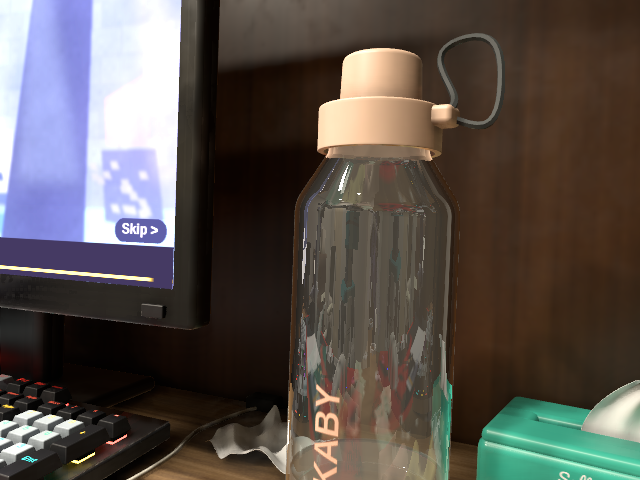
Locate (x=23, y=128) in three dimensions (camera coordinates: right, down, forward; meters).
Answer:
(-0.198, -0.074, 0.372)

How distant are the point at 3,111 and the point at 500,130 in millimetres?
358

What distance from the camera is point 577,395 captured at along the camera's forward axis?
412 mm

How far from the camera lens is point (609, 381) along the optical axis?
1.323ft

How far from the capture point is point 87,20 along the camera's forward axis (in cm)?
35.2

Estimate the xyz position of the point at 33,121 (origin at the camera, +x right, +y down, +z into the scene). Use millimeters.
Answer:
(-189, -78, 369)

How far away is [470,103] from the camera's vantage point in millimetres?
442

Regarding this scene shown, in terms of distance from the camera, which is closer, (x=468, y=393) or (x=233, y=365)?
(x=468, y=393)

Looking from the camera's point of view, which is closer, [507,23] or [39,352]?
[507,23]

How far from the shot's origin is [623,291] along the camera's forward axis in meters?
0.40

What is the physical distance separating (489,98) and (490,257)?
0.407 feet

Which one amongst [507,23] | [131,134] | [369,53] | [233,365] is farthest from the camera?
[233,365]

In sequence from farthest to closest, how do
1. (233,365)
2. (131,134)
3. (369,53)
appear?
1. (233,365)
2. (131,134)
3. (369,53)

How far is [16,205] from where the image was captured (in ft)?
1.23

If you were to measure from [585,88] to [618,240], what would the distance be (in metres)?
0.11

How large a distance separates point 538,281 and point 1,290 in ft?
1.26

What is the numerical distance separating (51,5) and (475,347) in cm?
38.8

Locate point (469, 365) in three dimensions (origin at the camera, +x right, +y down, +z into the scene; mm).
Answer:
(119, 100, 444)

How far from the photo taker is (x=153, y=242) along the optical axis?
335 mm

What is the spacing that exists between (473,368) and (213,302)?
0.25 m

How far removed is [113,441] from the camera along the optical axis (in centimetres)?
37.1

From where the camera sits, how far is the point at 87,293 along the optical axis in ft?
1.17

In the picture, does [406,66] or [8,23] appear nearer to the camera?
[406,66]
